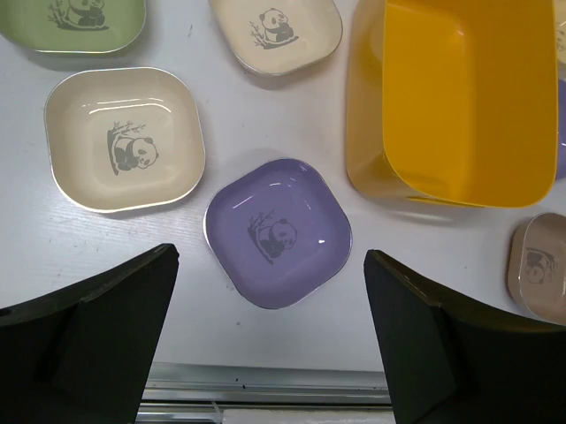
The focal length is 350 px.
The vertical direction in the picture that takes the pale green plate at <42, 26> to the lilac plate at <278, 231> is down.
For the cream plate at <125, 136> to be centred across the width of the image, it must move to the right.
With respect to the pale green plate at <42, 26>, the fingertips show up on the right side of the frame.
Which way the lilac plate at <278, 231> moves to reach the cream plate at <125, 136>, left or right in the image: left.
